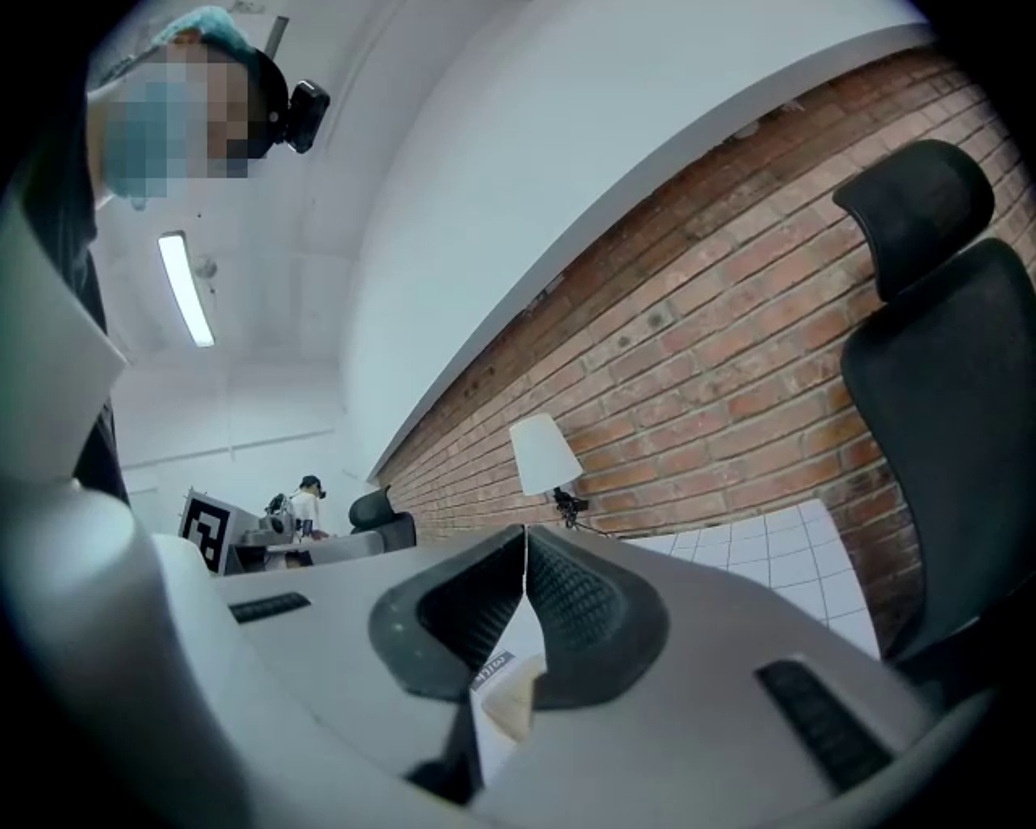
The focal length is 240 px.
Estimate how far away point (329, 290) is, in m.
2.062
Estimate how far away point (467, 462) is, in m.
1.080
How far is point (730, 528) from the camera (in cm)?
36.7
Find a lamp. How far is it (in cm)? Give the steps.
Position in the image: (544, 459)
Endpoints: (520, 479), (579, 464)
Span in the image = √((579 - 520)² + (479 - 464)²) = 61 px
Real span ≈ 14.7 cm
Distance = focal length × real span / span in the image = 240 × 14.7 / 61 = 57.8 cm
